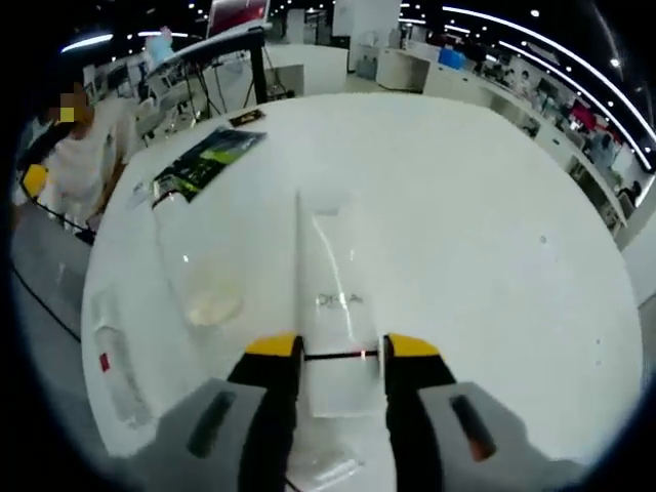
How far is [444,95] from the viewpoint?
191.8 centimetres

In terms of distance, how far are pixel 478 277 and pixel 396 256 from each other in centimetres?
7.9

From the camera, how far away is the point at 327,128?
290 millimetres

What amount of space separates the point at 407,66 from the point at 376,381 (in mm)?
3754

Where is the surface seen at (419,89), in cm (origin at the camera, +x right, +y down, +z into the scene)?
(133.5, -252.6, 274.8)

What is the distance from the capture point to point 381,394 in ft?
0.284

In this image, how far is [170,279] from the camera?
14.2cm

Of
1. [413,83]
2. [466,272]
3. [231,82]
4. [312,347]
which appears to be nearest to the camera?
[312,347]

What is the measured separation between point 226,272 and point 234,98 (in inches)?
66.98

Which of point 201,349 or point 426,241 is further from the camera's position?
point 426,241

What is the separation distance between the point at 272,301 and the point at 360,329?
0.068 meters

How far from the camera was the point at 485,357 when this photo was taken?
11.9 centimetres

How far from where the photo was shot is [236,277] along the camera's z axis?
15.0 centimetres

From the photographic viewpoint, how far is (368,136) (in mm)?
280

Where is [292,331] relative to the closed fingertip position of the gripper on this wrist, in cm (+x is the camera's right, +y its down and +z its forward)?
(-4.2, 0.4, 0.3)

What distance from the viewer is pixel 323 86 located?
1.540 meters

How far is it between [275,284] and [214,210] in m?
0.107

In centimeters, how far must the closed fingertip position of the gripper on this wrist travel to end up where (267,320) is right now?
6.1

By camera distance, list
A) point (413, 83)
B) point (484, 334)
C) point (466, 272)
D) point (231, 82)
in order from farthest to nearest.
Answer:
point (413, 83) → point (231, 82) → point (466, 272) → point (484, 334)

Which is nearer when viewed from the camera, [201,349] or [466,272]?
[201,349]

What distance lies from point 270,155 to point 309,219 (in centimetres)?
12.2

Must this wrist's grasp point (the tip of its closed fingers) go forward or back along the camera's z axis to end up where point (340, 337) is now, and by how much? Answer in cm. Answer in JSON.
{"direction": "back", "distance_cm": 2.6}

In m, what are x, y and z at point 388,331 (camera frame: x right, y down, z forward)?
(0.033, 0.061, 0.134)

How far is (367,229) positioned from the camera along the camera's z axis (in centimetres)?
18.3

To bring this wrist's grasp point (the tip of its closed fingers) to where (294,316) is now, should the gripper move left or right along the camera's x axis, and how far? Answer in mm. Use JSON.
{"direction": "left", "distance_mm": 42}

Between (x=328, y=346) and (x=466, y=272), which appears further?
(x=466, y=272)

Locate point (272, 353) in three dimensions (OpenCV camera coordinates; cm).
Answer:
(-2.9, 4.8, 8.0)
